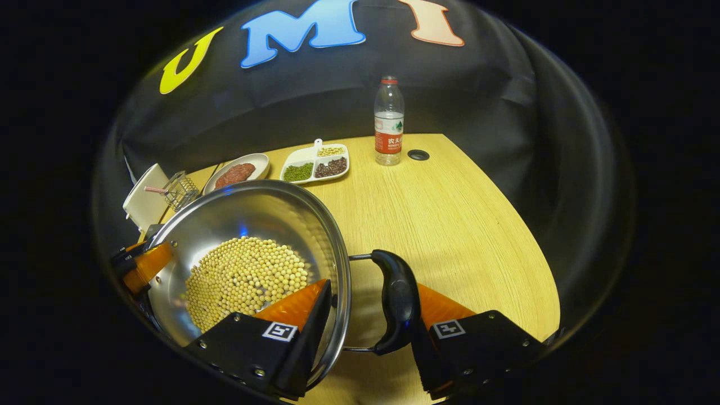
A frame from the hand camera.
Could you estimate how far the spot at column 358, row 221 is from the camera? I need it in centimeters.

26.5 cm

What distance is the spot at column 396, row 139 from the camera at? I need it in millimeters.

324 mm

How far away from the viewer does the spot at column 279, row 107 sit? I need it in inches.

14.8 in

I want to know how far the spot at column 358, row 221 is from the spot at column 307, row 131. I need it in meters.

0.355 m

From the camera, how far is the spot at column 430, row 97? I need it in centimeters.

38.3 cm

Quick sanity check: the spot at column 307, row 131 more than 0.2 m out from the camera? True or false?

true

